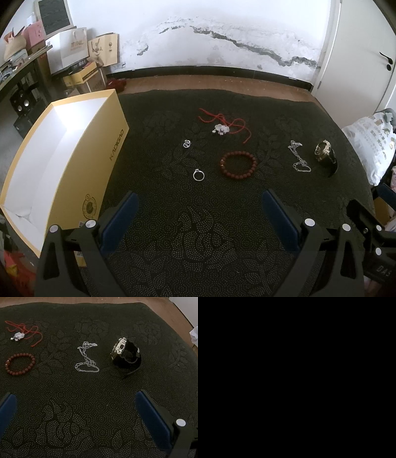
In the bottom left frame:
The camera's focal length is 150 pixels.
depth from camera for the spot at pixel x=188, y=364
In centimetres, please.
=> around 34.0 centimetres
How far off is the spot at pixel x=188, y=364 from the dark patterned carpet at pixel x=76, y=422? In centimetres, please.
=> around 31.8 centimetres
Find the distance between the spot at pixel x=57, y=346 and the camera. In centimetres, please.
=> around 32.0 centimetres
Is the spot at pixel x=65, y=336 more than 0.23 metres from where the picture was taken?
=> yes
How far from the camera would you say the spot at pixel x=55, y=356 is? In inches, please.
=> around 12.0 inches
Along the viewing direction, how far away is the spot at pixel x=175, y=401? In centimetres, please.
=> around 27.8 centimetres
